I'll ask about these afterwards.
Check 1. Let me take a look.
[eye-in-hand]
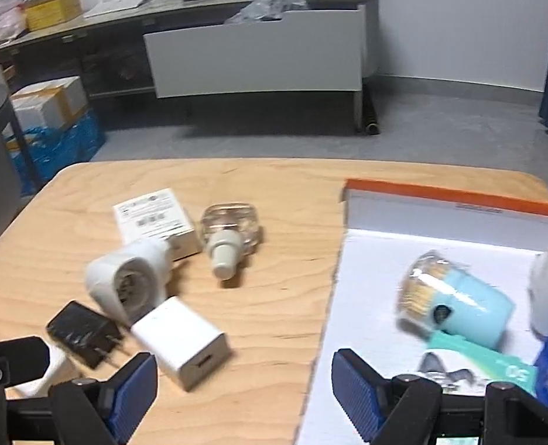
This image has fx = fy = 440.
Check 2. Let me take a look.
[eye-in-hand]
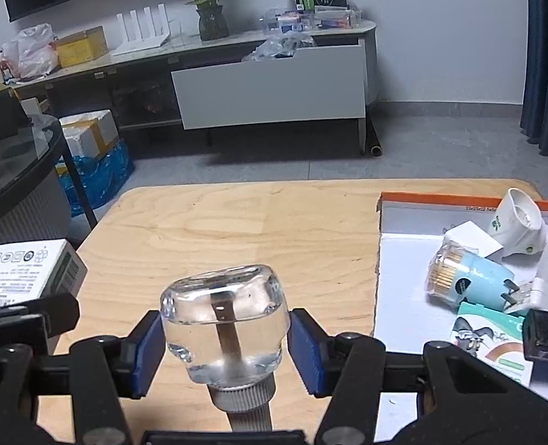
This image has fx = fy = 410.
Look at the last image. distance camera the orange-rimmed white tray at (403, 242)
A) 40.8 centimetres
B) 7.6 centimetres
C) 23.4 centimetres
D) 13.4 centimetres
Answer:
A)
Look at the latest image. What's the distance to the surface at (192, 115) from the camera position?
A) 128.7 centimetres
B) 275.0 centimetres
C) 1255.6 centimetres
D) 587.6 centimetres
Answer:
A)
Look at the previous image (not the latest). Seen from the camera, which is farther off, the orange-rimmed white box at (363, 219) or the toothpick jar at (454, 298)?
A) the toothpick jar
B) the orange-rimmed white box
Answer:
B)
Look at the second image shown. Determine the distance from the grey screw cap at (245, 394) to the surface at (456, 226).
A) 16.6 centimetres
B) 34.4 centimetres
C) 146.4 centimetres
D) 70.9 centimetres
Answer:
B)
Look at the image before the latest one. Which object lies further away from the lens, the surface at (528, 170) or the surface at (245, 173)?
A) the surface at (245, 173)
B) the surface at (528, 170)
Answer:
B)
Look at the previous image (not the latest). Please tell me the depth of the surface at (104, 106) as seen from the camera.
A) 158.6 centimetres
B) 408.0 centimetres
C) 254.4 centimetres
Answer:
A)
